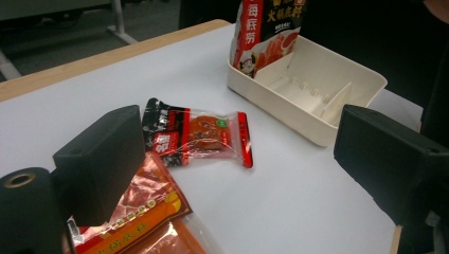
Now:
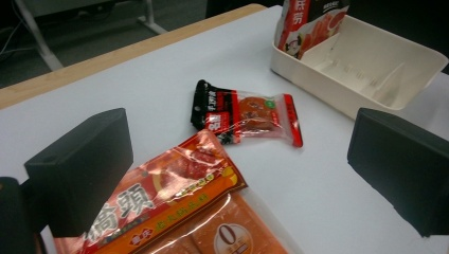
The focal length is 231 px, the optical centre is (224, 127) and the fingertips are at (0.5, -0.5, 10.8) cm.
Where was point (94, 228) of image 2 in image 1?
out of view
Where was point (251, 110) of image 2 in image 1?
[201, 130]
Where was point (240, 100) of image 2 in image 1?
[192, 119]
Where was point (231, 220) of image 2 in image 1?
[167, 253]
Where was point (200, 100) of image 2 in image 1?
[150, 119]
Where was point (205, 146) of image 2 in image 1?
[150, 170]
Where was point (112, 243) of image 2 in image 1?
out of view
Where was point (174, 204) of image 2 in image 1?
[108, 237]
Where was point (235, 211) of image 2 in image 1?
[174, 241]
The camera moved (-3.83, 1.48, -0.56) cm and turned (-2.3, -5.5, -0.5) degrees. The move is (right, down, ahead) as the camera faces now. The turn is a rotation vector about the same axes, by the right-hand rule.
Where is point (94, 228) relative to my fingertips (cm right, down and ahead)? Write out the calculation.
In image 1: out of view, so can't triangulate
Estimated depth ≈ 21.5 cm
Right of the camera ≈ -12.3 cm
Down from the camera ≈ 9.6 cm
From the fingertips = (right, down, depth) - fingertips = (-12.3, 9.6, 21.5) - (0.5, -0.5, 10.8) = (-12.8, 10.1, 10.7) cm
Would the fingertips close on that exact spot? no
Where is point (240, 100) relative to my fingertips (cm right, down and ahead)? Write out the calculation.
In image 1: (192, 119)
Lens distortion: small
Without the rotation = (192, 119) rotated by (2.3, 5.5, 0.5) degrees = (214, 110)
Parallax in x = 214 - 240 = -26 px
Pixels from centre = 214 - 224 = -10 px
Depth = (focal length * move right - pixels from centre * move ahead) / parallax = (231 * (-3.83) - (-10) * (-0.56)) / (-26) = (-884.73 - 5.6) / (-26) = -890.33 / (-26) = 34.2 cm
Right of the camera ≈ 2.5 cm
Down from the camera ≈ -4.1 cm
From the fingertips = (right, down, depth) - fingertips = (2.5, -4.1, 34.2) - (0.5, -0.5, 10.8) = (2.0, -3.6, 23.4) cm
Would the fingertips close on that exact spot? no
